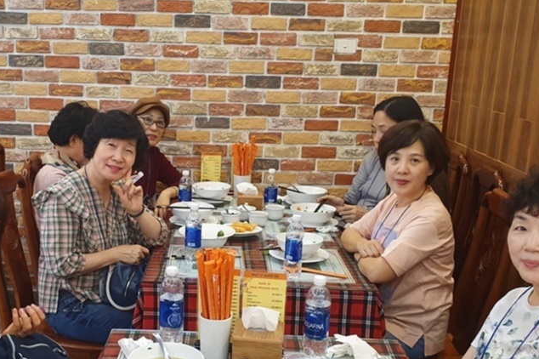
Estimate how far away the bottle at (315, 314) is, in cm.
169.6
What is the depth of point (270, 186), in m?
3.150
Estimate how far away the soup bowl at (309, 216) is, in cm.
297.7
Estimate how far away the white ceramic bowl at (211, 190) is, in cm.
344.3
